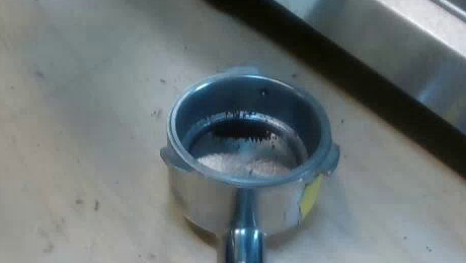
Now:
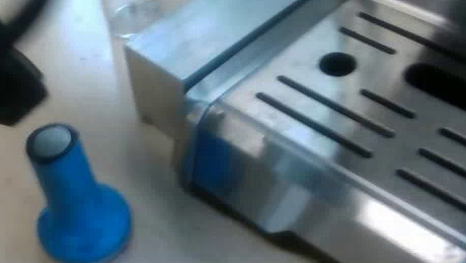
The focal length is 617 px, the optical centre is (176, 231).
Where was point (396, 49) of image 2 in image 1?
out of view
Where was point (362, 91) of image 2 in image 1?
out of view
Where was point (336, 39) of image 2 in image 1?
out of view
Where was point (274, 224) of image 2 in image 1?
out of view
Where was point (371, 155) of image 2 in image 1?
out of view
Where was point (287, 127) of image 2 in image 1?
out of view
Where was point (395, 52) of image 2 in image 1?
out of view
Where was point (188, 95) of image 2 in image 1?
out of view
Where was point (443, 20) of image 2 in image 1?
out of view
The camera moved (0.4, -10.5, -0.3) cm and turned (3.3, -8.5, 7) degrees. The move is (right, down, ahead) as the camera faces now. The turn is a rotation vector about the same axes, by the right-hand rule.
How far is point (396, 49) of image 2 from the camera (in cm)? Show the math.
Match in image 1: out of view, so can't triangulate
Depth by eye ≈ 30.6 cm
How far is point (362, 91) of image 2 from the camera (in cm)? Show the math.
Match in image 1: out of view, so can't triangulate
Depth by eye ≈ 29.2 cm
